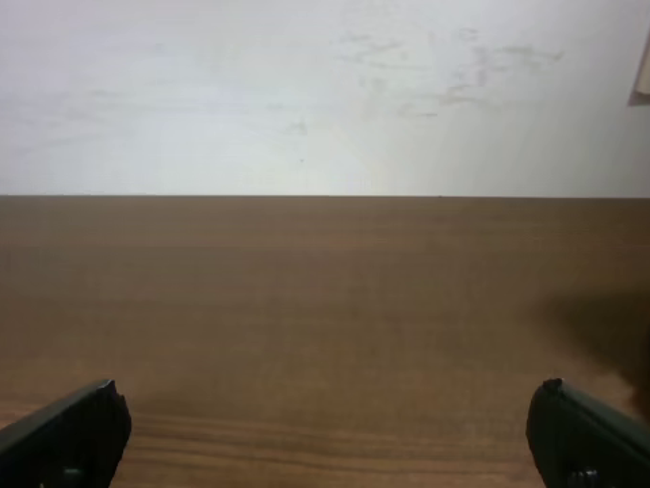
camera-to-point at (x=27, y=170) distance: 63.8 cm
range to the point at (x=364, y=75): 55.1 cm
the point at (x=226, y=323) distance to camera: 38.4 cm
